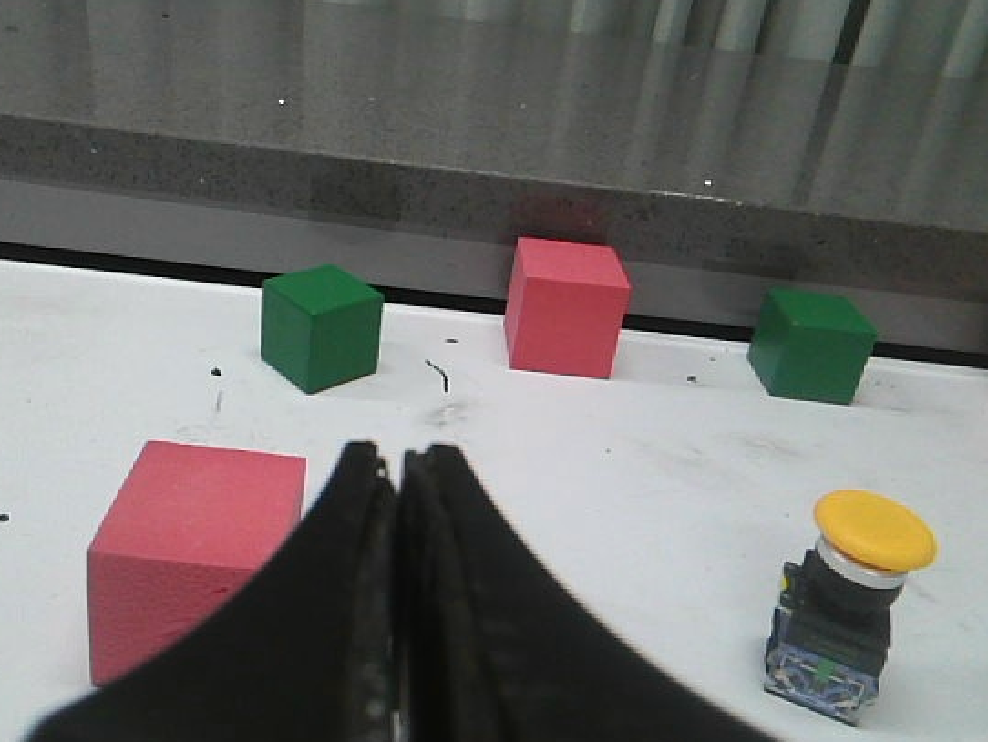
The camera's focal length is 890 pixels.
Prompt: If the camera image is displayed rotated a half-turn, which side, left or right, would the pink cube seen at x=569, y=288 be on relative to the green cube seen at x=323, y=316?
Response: Left.

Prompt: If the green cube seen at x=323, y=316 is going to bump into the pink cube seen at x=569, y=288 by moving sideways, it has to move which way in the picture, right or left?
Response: Right.

